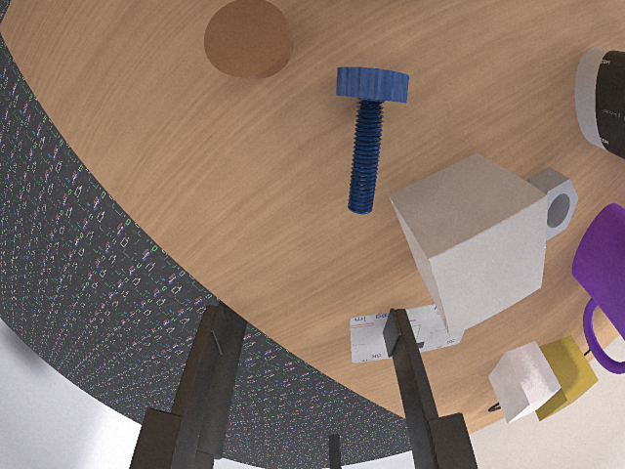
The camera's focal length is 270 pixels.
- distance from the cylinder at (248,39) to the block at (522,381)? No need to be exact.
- 12 inches
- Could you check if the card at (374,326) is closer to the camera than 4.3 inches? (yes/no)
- no
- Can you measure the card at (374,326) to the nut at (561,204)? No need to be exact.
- 5 inches
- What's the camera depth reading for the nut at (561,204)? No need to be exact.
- 4 inches
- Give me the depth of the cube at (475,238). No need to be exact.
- 3 inches
